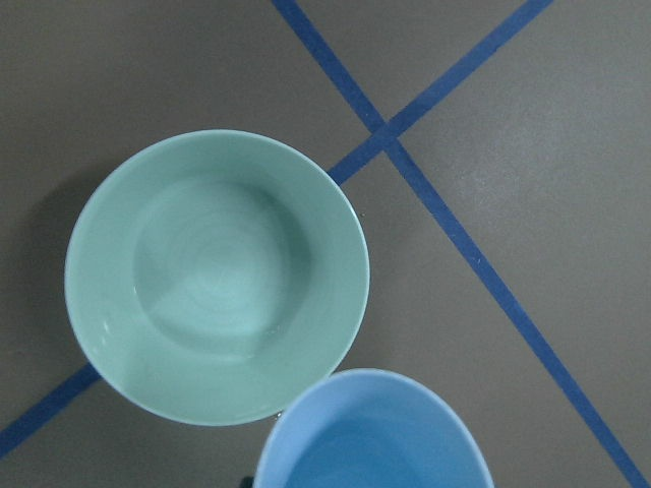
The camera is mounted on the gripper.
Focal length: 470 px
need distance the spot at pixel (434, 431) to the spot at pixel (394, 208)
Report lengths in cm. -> ~12.1 centimeters
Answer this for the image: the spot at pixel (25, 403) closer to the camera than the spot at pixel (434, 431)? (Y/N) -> N
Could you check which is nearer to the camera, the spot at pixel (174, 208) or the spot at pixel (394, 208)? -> The spot at pixel (174, 208)
